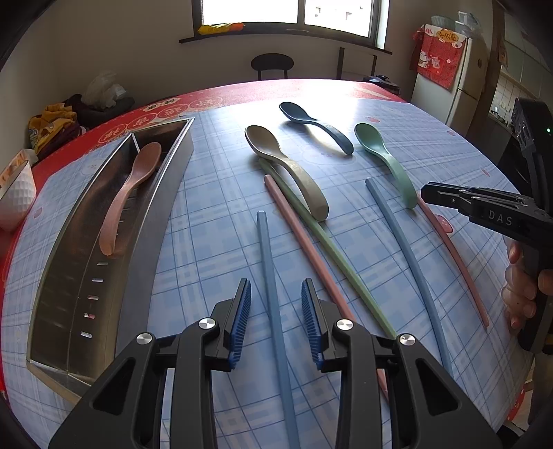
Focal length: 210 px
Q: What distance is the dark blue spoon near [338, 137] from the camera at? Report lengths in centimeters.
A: 23.1 centimeters
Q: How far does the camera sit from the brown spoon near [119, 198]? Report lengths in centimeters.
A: 15.6 centimeters
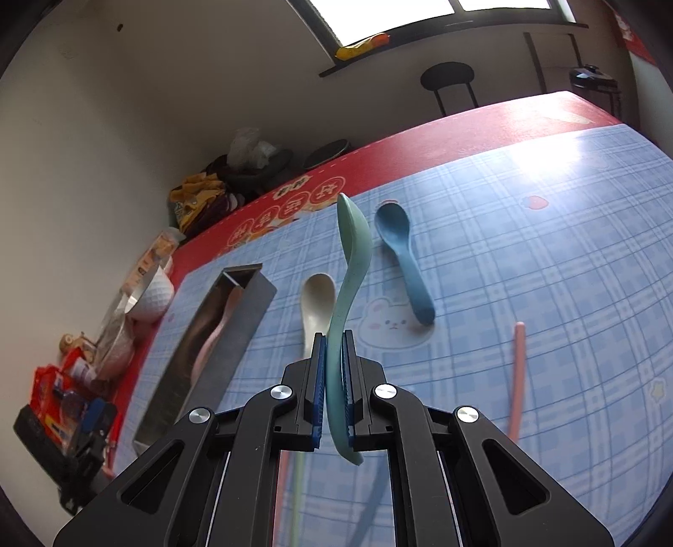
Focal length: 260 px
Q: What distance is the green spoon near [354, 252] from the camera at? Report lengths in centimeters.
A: 12.7 centimeters
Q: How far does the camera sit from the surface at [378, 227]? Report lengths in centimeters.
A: 27.1 centimeters
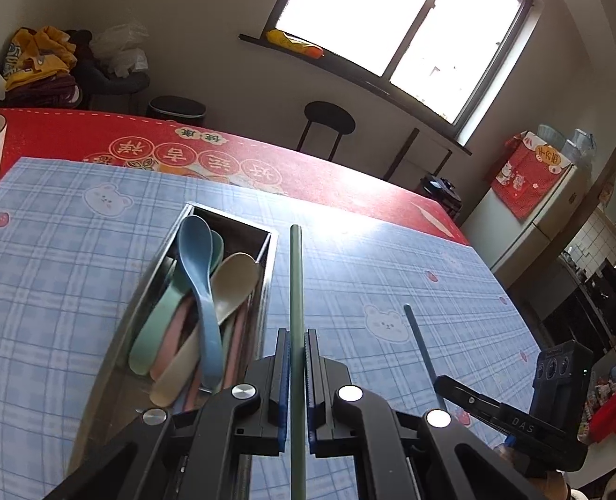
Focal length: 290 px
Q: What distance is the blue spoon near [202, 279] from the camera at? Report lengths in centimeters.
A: 21.9 centimeters
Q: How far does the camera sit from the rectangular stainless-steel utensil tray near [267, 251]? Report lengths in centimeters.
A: 26.6 centimeters
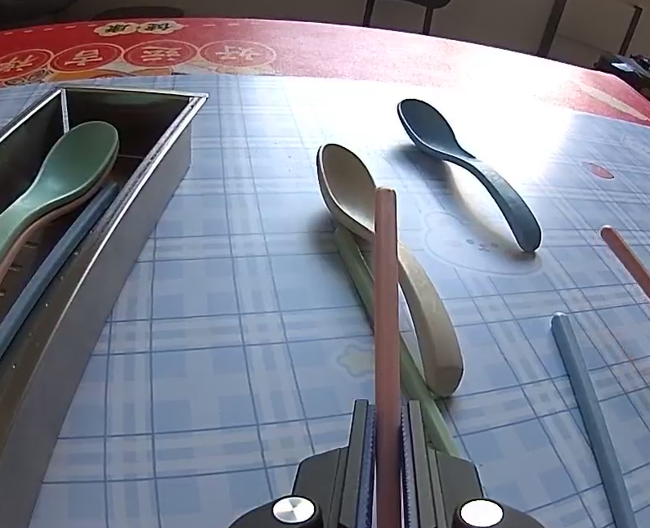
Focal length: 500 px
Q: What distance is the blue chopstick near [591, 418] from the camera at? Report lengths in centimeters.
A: 16.7 centimeters
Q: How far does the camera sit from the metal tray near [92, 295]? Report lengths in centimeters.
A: 15.7 centimeters
